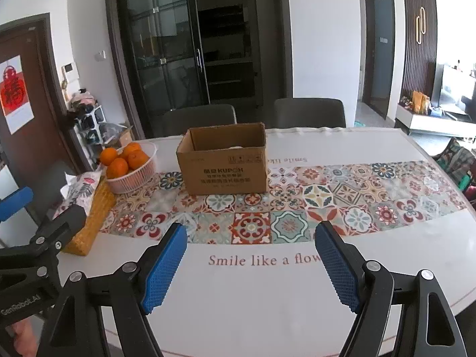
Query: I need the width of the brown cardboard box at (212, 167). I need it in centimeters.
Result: about 22.7 cm
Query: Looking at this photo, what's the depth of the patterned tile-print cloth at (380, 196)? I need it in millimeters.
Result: about 517 mm
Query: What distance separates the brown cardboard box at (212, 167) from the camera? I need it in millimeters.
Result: about 527 mm
